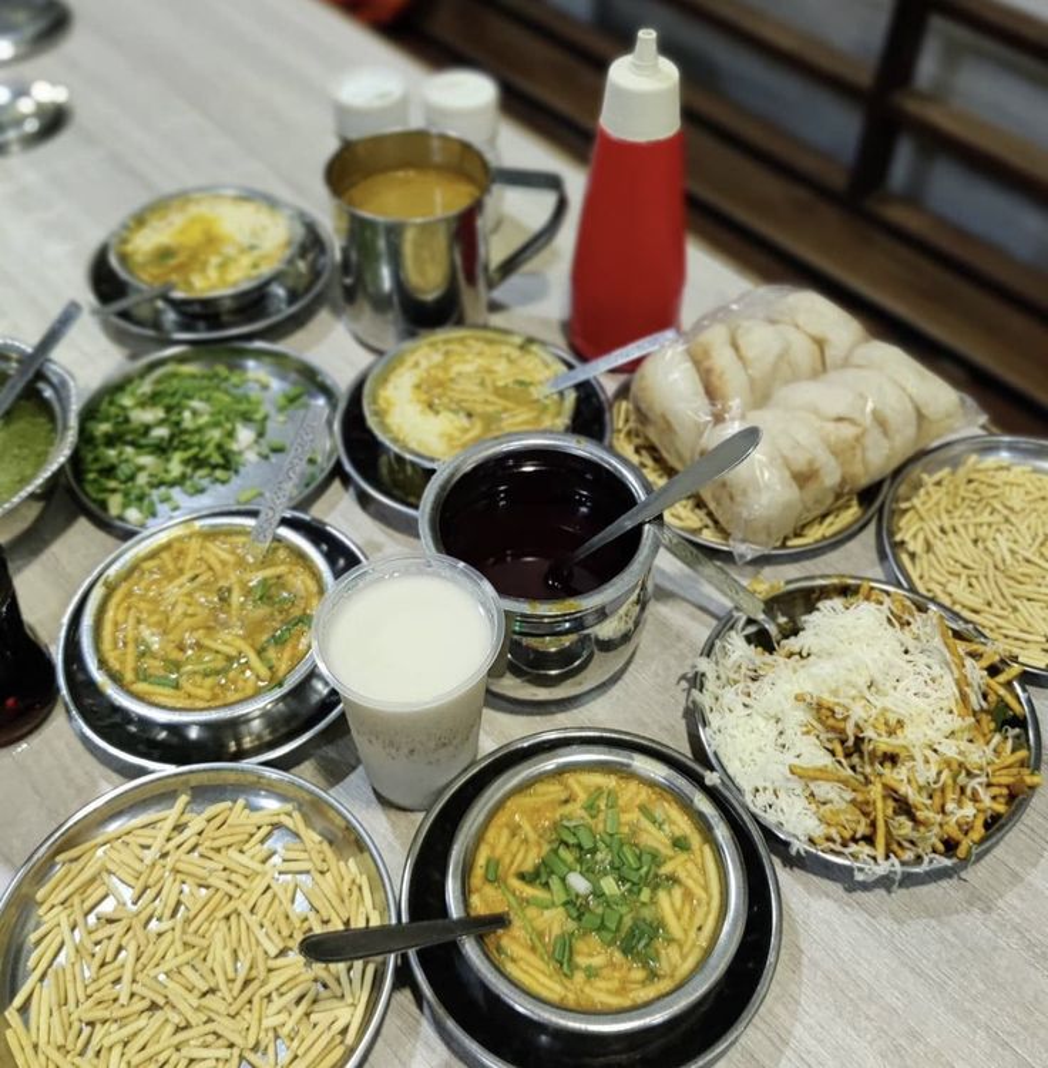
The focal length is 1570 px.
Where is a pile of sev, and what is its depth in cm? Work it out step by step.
Pixel: (870, 731)
Endpoints: (702, 685), (1038, 779)
Span in pixels = √((1038 - 702)² + (779 - 685)²) = 349 px
Physical span ≈ 17.8 cm
Depth = focal length · physical span / span in pixels = 1570 · 17.8 / 349 = 80.1 cm
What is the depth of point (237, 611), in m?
0.852
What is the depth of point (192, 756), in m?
0.814
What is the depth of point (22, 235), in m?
1.161
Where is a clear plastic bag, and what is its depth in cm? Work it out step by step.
Pixel: (793, 406)
Endpoints: (631, 403), (981, 415)
Span in pixels = √((981 - 631)² + (415 - 403)²) = 350 px
Physical span ≈ 20.6 cm
Depth = focal length · physical span / span in pixels = 1570 · 20.6 / 350 = 92.4 cm
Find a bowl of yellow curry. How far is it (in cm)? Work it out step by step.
Pixel: (600, 890)
Endpoints: (474, 802), (719, 976)
Span in pixels = √((719 - 474)² + (976 - 802)²) = 301 px
Physical span ≈ 14.3 cm
Depth = focal length · physical span / span in pixels = 1570 · 14.3 / 301 = 74.6 cm
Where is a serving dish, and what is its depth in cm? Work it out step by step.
Pixel: (785, 618)
Endpoints: (739, 613), (970, 863)
Span in pixels = √((970 - 739)² + (863 - 613)²) = 340 px
Physical span ≈ 17.6 cm
Depth = focal length · physical span / span in pixels = 1570 · 17.6 / 340 = 81.3 cm
